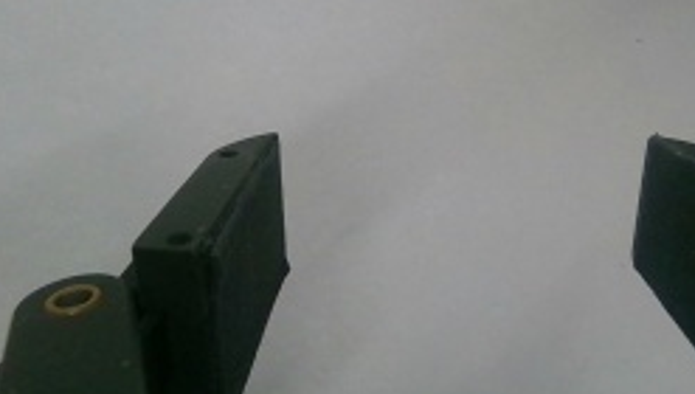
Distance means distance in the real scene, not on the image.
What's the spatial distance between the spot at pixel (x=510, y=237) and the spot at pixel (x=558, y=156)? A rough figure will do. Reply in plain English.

Roughly 37 mm.

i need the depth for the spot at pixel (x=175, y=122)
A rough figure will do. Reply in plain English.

Somewhere near 163 mm.

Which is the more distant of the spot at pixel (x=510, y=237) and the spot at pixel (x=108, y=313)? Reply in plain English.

The spot at pixel (x=510, y=237) is the more distant one.

